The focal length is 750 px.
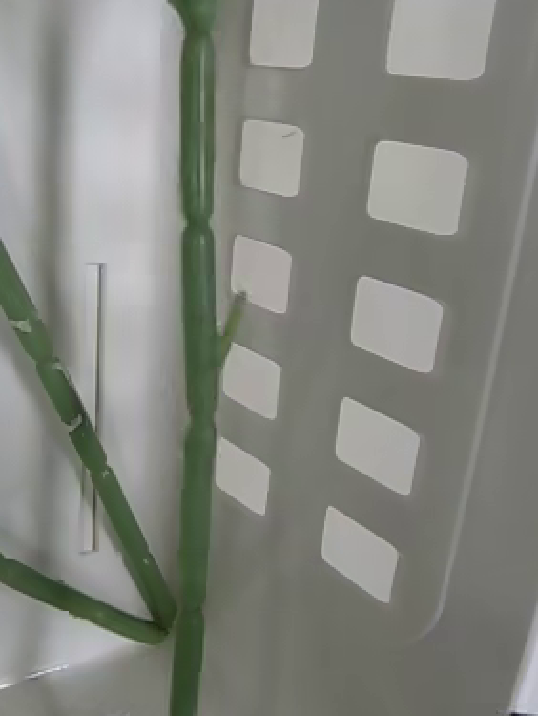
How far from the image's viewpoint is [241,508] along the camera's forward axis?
17.8cm

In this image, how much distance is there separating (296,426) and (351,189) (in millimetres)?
52

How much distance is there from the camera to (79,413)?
173mm

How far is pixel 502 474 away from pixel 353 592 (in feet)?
0.163

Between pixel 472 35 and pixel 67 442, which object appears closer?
pixel 472 35

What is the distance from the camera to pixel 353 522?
5.93 inches

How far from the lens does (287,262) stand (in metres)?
0.153

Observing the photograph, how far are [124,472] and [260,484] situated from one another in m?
0.041

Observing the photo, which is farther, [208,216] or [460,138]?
[208,216]

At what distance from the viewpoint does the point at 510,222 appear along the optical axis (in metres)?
0.115

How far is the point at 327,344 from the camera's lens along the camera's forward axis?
15.1 cm

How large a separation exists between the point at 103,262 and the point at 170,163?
1.09 inches

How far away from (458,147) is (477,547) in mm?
67

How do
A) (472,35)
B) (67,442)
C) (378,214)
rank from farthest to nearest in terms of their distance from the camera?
(67,442)
(378,214)
(472,35)

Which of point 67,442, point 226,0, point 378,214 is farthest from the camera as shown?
point 67,442

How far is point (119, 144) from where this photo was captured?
16.4cm

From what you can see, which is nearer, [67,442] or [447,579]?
[447,579]

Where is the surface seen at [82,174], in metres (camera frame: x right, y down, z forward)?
(-0.039, -0.039, 0.161)

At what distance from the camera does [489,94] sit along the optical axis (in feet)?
0.374

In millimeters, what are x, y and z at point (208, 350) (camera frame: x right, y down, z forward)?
(-14, -2, 180)

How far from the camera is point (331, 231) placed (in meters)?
0.144

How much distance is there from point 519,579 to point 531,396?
32 millimetres

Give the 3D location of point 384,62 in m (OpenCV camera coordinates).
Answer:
(0.020, -0.051, 0.130)
